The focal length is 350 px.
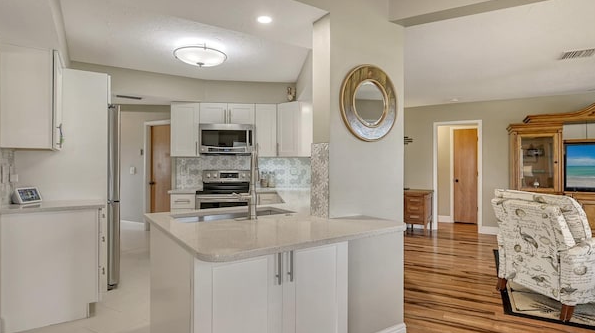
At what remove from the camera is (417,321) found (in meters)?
2.78

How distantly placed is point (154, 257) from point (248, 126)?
10.2ft

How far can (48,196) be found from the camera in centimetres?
306

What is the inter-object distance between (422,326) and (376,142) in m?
1.48

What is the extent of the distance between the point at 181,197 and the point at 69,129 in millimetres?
1931

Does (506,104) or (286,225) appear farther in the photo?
(506,104)

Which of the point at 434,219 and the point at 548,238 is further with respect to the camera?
the point at 434,219

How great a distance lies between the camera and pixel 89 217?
2.88m

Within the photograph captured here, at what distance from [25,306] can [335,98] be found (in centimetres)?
275

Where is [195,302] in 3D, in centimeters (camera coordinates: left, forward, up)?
(43, 147, -57)

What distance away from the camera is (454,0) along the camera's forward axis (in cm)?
219

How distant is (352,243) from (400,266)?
1.56 ft

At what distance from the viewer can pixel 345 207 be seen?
2306 mm

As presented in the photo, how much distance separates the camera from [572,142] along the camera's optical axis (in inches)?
206

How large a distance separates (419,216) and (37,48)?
5566 millimetres

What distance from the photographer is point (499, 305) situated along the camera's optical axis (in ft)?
10.2

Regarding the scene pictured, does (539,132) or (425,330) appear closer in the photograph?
(425,330)

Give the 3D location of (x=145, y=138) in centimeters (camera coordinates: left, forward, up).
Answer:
(281, 644, 52)

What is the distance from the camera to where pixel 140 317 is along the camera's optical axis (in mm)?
2836

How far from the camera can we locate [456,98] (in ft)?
19.9

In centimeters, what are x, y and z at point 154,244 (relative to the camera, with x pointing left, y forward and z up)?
(89, 218, -48)

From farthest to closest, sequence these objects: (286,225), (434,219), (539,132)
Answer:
1. (434,219)
2. (539,132)
3. (286,225)

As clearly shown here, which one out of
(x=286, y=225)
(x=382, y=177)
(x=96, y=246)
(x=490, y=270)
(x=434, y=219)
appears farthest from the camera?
(x=434, y=219)
